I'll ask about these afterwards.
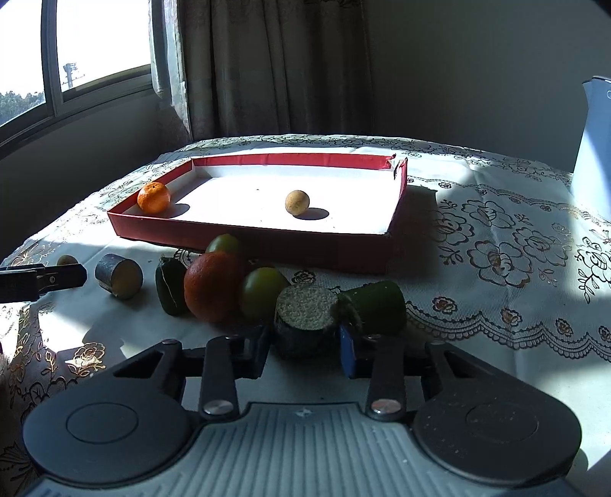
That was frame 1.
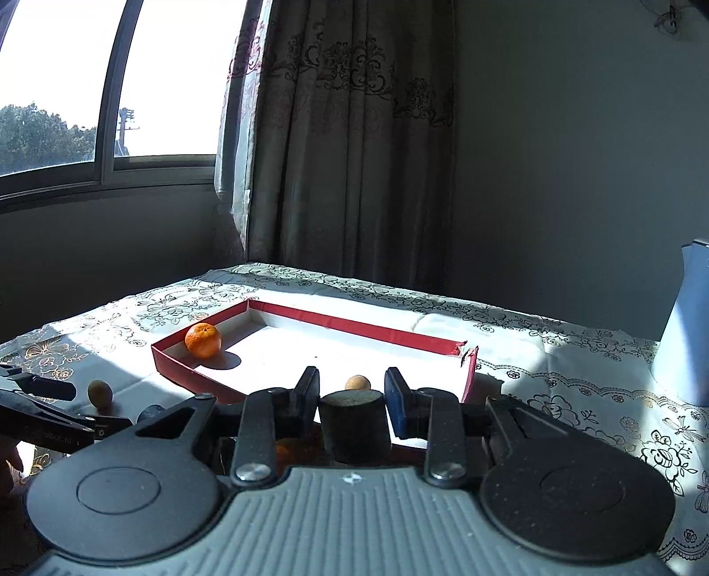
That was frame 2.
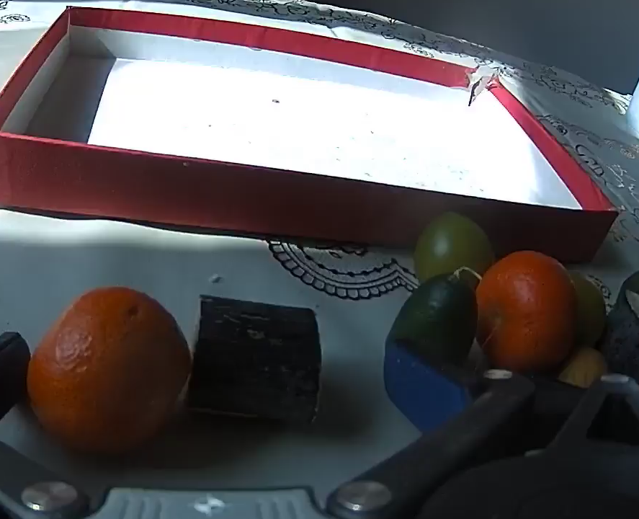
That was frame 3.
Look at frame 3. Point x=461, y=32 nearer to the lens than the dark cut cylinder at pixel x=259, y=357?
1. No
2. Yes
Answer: 1. No
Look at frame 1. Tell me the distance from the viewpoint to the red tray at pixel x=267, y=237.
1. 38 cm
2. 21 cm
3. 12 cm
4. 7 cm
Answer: 2. 21 cm
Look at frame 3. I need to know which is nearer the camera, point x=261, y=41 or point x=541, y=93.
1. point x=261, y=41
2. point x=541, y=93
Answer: 1. point x=261, y=41
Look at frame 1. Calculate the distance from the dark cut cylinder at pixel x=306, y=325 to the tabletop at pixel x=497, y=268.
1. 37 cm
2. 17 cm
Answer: 2. 17 cm
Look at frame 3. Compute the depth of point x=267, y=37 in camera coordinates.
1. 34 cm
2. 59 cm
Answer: 1. 34 cm
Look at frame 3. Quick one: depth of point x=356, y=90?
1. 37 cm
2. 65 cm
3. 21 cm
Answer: 1. 37 cm
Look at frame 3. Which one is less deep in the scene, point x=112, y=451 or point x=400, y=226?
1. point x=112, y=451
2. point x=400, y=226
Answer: 1. point x=112, y=451
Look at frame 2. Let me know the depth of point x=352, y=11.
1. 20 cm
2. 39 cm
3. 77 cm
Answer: 3. 77 cm
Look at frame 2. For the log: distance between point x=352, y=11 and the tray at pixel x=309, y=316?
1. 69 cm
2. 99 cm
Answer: 2. 99 cm
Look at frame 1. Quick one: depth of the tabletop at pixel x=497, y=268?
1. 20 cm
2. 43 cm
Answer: 1. 20 cm
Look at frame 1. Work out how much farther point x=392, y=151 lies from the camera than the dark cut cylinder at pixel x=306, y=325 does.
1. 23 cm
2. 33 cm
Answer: 2. 33 cm
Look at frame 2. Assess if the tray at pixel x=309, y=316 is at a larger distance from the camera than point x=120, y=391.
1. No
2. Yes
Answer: 2. Yes
